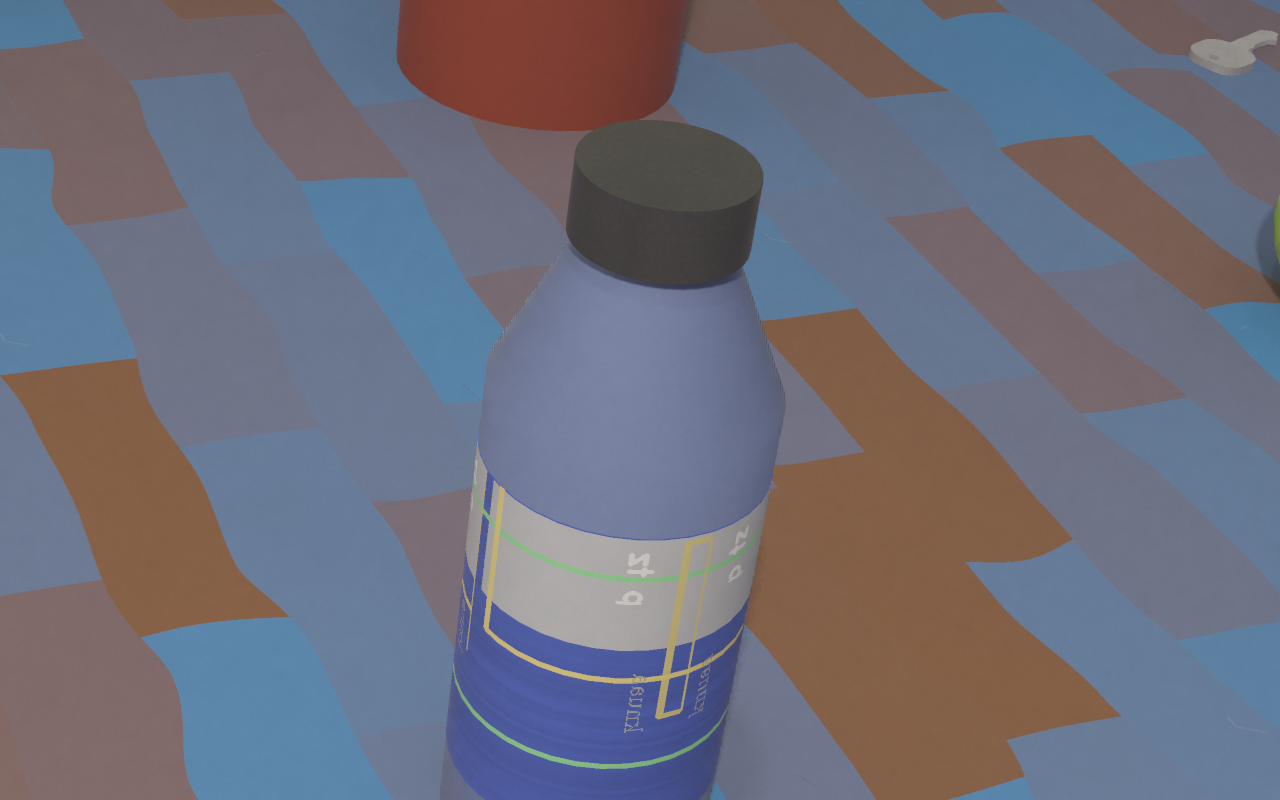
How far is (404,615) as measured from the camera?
487mm

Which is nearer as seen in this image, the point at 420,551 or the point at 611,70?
the point at 420,551

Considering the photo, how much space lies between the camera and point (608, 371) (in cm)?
37.4

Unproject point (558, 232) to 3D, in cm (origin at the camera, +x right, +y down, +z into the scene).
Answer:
(-2.1, -4.4, 62.6)

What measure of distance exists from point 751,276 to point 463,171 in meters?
0.087

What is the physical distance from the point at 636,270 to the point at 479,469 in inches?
2.01

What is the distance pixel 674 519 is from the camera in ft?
1.254

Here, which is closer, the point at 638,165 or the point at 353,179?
the point at 638,165

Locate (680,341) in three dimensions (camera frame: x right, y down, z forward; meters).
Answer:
(0.006, -0.009, 0.373)

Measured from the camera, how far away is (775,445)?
0.393m

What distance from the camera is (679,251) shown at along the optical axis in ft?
1.199

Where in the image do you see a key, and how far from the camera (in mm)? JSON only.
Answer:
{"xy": [1231, 53], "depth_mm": 775}

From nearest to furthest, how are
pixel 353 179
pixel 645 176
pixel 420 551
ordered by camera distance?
pixel 645 176
pixel 420 551
pixel 353 179

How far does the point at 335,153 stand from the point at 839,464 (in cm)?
18.0

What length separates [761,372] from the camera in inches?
15.20

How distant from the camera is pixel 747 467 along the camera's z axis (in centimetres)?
38.5

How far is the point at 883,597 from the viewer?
1.681 feet
